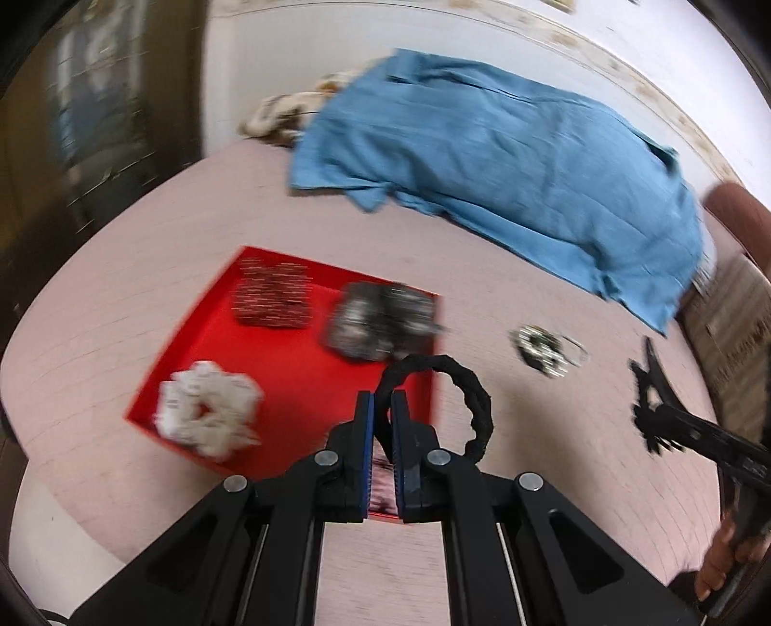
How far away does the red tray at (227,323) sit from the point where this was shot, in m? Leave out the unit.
0.270
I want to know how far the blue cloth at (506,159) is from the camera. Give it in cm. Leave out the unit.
45.4
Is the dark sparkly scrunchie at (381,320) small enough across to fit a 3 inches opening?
No.
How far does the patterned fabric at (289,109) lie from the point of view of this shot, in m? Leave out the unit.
0.539
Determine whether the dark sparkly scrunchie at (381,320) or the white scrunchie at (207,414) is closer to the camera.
white scrunchie
